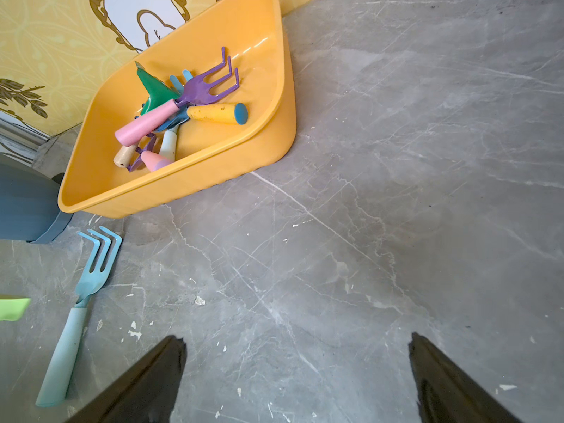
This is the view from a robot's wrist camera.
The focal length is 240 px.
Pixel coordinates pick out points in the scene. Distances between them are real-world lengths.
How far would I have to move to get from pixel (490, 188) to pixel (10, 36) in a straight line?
The distance is about 77 cm.

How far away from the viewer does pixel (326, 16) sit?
Roughly 34 cm from the viewpoint.

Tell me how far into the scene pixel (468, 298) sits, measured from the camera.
Maybe 17 cm.

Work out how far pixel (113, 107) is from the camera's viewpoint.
Roughly 43 cm.

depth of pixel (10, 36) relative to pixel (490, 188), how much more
27 cm more distance.

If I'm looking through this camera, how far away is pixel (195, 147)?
I'd estimate 36 cm.

